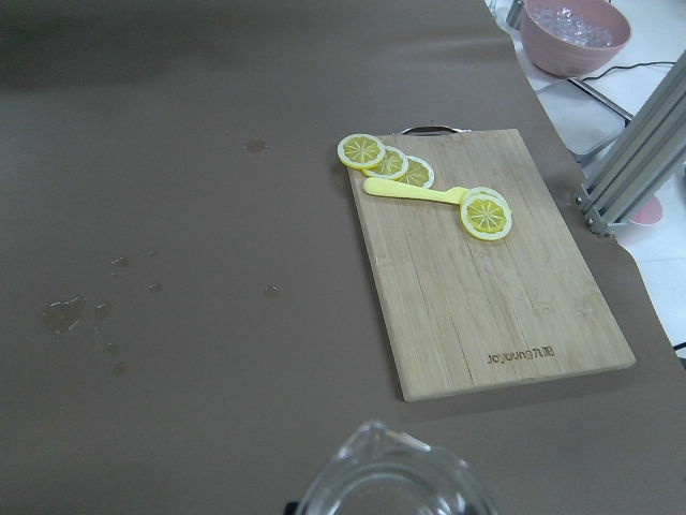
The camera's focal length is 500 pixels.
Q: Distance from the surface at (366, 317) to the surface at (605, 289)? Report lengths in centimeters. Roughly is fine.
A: The Euclidean distance from the surface at (605, 289) to the surface at (366, 317) measures 27 centimeters.
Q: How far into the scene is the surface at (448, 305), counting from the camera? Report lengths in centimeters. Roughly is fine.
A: The z-distance from the camera to the surface at (448, 305) is 50 centimeters.
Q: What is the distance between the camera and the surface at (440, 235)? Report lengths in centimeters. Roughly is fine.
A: The range from the camera to the surface at (440, 235) is 55 centimeters.
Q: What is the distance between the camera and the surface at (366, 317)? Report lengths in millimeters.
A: From the lens, the surface at (366, 317) is about 503 millimeters away.
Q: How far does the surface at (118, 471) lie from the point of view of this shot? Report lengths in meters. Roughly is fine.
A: The surface at (118, 471) appears at a camera distance of 0.40 meters.
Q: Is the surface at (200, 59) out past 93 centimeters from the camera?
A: No.
